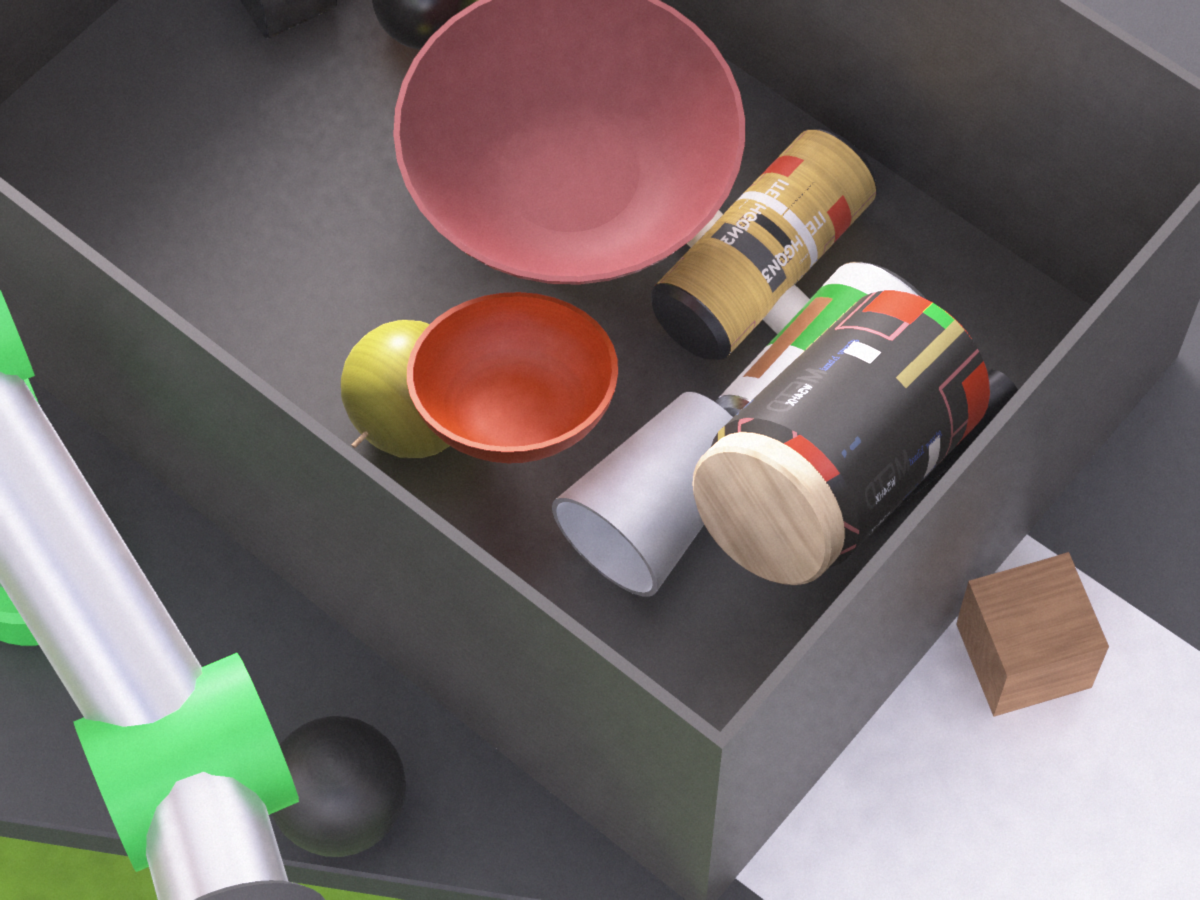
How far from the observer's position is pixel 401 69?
59.74 inches

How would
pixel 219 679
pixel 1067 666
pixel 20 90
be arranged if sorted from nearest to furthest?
pixel 219 679 < pixel 1067 666 < pixel 20 90

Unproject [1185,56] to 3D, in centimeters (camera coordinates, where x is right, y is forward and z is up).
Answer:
(33.1, 152.4, 22.2)

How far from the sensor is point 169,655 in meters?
0.98

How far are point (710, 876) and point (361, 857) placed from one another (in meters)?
0.18

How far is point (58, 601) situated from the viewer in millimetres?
973

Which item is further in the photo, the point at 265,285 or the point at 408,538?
the point at 265,285

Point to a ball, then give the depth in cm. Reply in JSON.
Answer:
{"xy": [341, 786], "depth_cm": 125.7}

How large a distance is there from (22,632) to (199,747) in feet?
1.30

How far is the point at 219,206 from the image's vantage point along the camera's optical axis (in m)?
1.48

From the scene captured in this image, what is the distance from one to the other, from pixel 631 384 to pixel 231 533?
22.3cm

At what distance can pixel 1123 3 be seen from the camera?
1.54m

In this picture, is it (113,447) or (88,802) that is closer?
(88,802)

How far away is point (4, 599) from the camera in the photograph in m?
1.33

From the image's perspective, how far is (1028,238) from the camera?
1441 mm

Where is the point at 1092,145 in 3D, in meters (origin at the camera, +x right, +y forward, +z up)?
(0.244, 1.338, 0.151)

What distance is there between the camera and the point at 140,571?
1.00m

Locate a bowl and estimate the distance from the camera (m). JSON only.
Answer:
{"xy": [569, 135], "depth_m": 1.391}

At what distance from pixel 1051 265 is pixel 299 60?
0.43 metres
